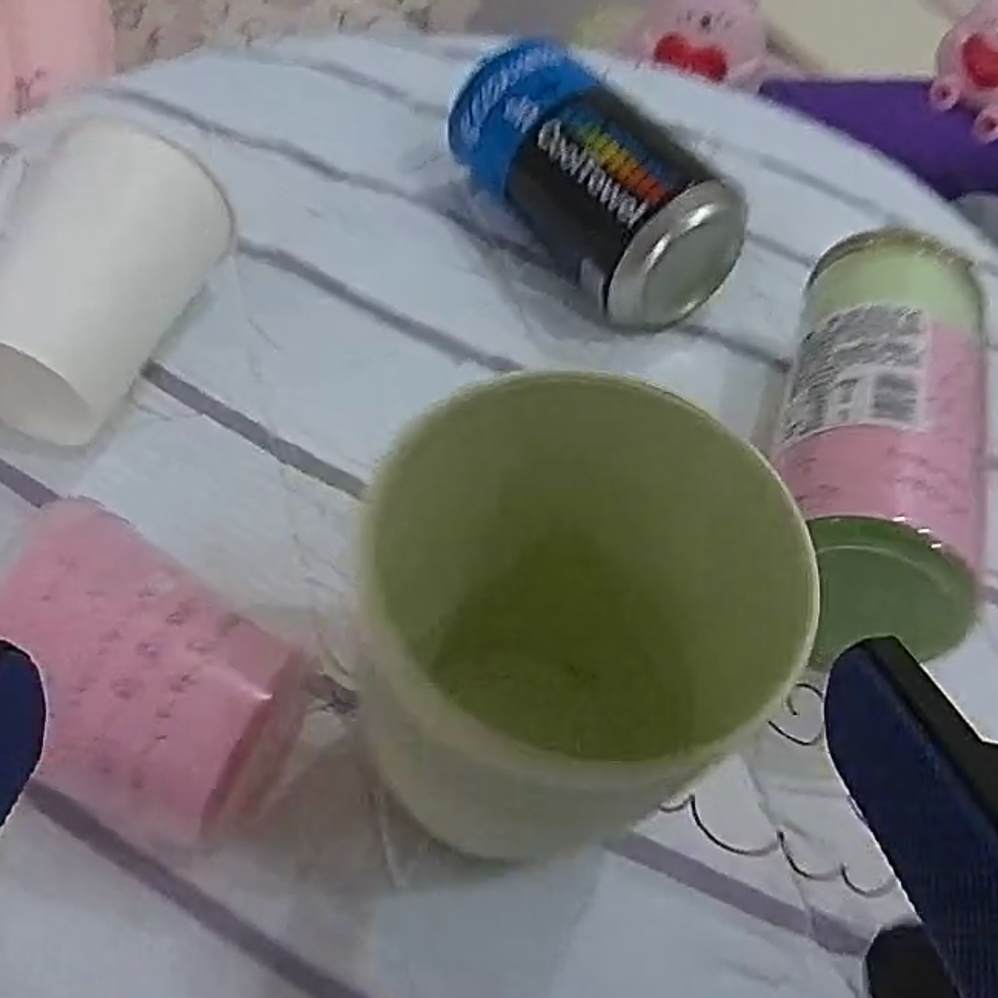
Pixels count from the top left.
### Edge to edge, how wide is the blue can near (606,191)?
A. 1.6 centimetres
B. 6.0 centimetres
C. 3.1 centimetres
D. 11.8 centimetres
B.

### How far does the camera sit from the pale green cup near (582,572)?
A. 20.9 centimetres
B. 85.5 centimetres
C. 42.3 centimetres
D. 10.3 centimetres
A.

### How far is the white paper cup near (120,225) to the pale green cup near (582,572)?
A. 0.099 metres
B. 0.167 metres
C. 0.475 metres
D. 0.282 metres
B.

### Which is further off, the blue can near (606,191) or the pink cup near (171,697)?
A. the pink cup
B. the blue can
B.

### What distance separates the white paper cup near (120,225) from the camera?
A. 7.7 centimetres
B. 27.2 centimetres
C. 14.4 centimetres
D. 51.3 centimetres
B.

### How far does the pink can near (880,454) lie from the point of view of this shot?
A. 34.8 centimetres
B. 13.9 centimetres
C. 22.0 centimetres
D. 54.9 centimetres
C.

